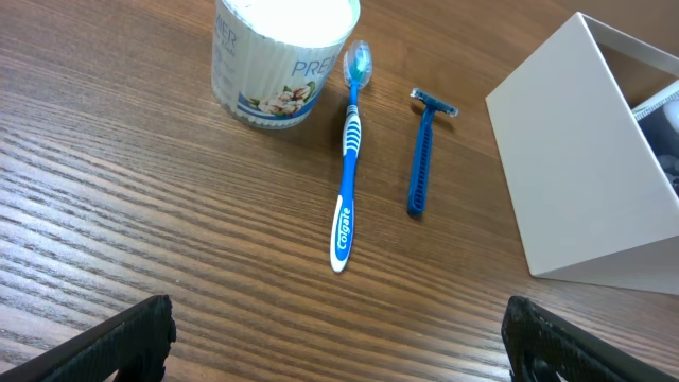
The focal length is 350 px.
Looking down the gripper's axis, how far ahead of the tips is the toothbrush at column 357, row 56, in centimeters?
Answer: about 22.0cm
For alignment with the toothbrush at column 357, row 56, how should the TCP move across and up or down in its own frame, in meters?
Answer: right by 0.013m, then up by 0.049m
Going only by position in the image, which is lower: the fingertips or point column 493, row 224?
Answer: the fingertips
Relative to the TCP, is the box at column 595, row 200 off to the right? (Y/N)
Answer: Y
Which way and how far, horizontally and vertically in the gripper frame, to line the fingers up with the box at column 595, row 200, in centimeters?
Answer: right by 16.6cm, then down by 3.0cm
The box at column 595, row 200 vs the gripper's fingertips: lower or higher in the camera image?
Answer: higher
